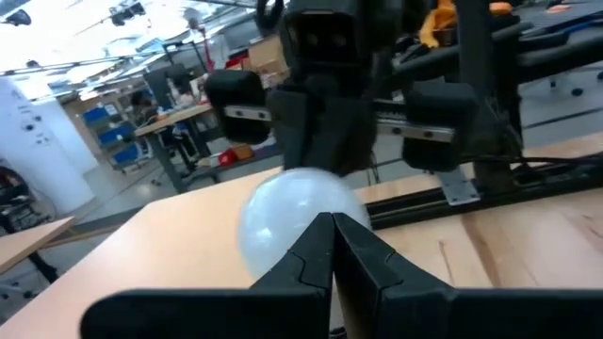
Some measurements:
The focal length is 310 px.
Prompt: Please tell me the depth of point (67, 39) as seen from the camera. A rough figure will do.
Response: It's about 442 centimetres away.

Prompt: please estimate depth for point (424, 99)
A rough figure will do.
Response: Looks like 18 centimetres.

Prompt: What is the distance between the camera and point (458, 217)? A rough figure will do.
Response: Somewhere near 53 centimetres.

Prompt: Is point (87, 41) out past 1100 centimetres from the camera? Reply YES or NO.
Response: NO.

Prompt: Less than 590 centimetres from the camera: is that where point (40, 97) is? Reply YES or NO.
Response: YES.

